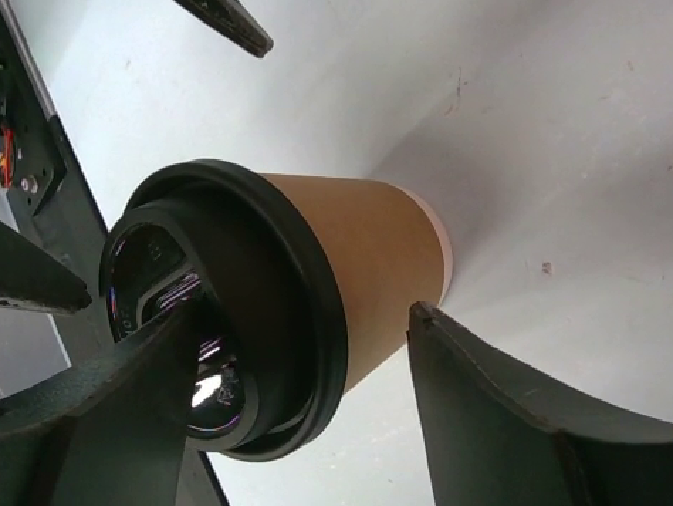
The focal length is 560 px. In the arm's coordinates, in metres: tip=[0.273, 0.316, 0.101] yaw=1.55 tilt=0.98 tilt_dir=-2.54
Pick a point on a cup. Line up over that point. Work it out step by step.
Cup: at (374, 259)
Where the gripper would land: (304, 311)
Error right in the image ≈ 0.013 m
Error up in the image ≈ 0.013 m
Image right, in the arm's axes = (cos(yaw), sin(yaw)) = (cos(1.55), sin(1.55)) = (0.021, 1.000)
Image up, in the arm's axes = (-sin(yaw), cos(yaw)) = (-1.000, 0.021)
Move = error right × image right + error up × image up = 0.013 × (0.021, 1.000) + 0.013 × (-1.000, 0.021) = (-0.013, 0.013) m
New position = tip + move = (0.273, 0.316) + (-0.013, 0.013) = (0.260, 0.329) m
Length of the move = √((-0.013)² + 0.013²) = 0.018 m
Already lined up (within 0.02 m)? 0.018 < 0.02, so yes
